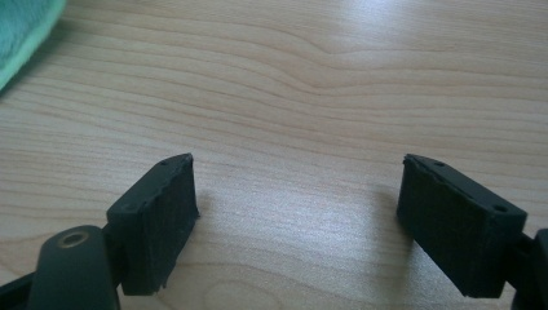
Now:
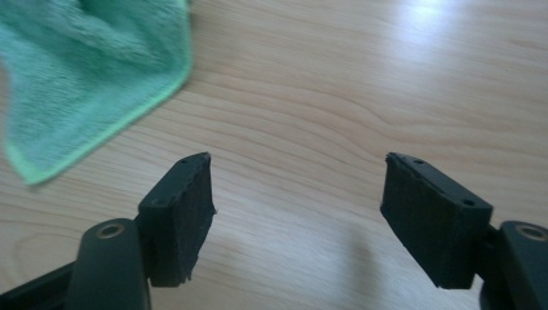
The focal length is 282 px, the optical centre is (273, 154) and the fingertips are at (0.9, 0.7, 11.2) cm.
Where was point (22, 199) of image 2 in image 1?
out of view
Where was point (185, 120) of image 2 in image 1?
[97, 67]
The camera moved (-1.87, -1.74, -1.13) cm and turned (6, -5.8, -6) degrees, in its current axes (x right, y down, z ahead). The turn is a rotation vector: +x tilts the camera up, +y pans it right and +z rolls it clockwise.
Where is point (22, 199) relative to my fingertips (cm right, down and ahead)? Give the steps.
In image 1: out of view, so can't triangulate
Depth ≈ 13.6 cm
Right of the camera = (x - centre x) * depth / focal length = (22 - 273) * 13.6 / 282 = -12.1 cm
Down from the camera = (y - centre y) * depth / focal length = (199 - 154) * 13.6 / 282 = 2.2 cm
From the fingertips = (right, down, depth) - fingertips = (-12.1, 2.2, 13.6) - (0.9, 0.7, 11.2) = (-13.0, 1.5, 2.4) cm
Is that point where the fingertips would close? no
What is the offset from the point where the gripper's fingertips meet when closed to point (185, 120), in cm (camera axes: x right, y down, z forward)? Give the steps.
In image 1: (97, 67)
Lens distortion: small
Corrected for the turn = (97, 67) rotated by (-6, 5.8, 6) degrees = (146, 87)
Disparity in x = 146 - 185 = -39 px
Pixels from centre = 146 - 273 = -127 px
Depth = (focal length * move right - pixels from centre * move ahead) / disparity = (282 * (-1.87) - (-127) * (-1.13)) / (-39) = (-527.34 - 143.51) / (-39) = -670.85 / (-39) = 17.2 cm
Right of the camera = (x - centre x) * depth / focal length = (185 - 273) * 17.2 / 282 = -5.4 cm
Down from the camera = (y - centre y) * depth / focal length = (120 - 154) * 17.2 / 282 = -2.1 cm
From the fingertips = (right, down, depth) - fingertips = (-5.4, -2.1, 17.2) - (0.9, 0.7, 11.2) = (-6.3, -2.8, 6.0) cm
Is that point where the fingertips would close? no
